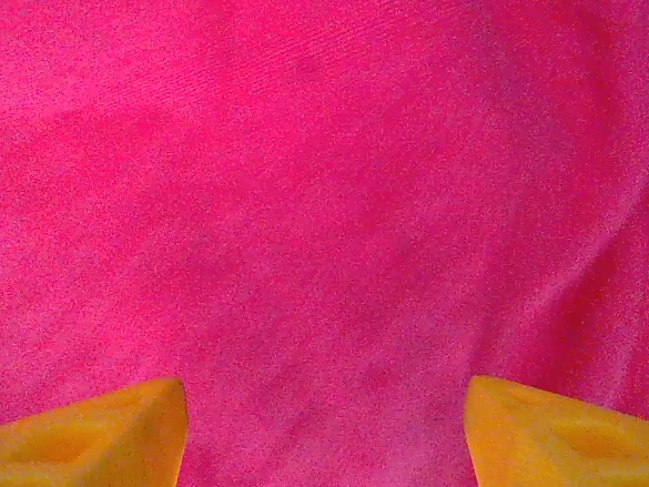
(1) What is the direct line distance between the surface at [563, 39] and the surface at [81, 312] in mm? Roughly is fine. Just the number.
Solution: 142
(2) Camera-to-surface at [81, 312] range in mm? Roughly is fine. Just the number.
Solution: 125
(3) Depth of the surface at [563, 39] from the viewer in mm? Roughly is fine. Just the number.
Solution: 93
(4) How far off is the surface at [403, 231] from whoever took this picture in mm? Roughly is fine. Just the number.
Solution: 108
